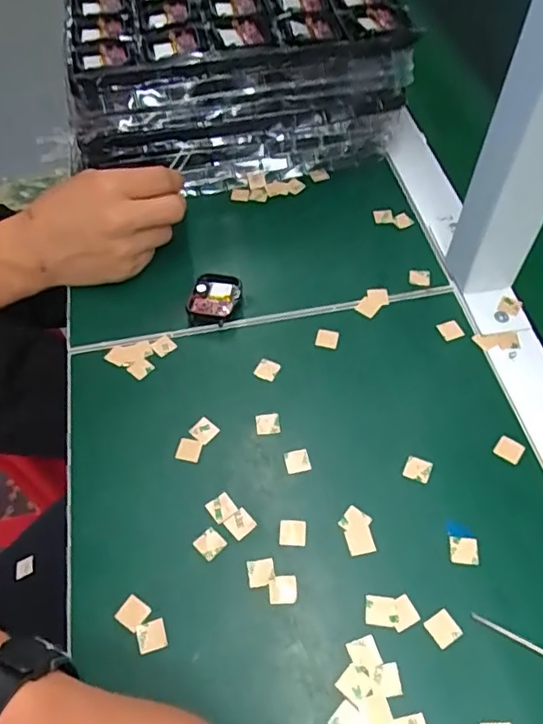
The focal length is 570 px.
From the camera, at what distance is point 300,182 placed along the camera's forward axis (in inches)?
20.72

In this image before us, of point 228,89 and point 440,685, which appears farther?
point 228,89

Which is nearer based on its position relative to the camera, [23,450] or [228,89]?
[228,89]

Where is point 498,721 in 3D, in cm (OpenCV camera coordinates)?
(11.4, 18.1, 27.6)

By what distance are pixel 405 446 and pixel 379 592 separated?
96 mm

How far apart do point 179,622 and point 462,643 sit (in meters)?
0.155

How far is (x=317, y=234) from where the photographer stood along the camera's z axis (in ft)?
1.651

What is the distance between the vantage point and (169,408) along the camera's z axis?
390 mm

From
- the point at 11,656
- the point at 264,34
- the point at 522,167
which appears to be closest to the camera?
the point at 11,656

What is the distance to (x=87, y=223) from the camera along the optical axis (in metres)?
0.415

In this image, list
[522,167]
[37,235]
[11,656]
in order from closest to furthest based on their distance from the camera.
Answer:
[11,656], [522,167], [37,235]

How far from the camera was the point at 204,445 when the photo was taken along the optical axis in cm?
37.3

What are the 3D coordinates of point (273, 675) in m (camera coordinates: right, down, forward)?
(0.001, 0.167, 0.290)

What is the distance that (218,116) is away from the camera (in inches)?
18.71

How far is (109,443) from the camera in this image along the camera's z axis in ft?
1.226

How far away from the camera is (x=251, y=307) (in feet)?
1.459

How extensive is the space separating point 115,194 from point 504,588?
0.364 m

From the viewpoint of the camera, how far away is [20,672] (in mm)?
235

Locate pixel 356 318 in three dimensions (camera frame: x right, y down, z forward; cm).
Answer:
(6.4, -3.2, 43.6)

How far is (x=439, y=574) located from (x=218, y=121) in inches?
15.09

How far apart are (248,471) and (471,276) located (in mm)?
220

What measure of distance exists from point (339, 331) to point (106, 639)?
260 mm

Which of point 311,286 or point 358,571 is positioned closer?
point 358,571
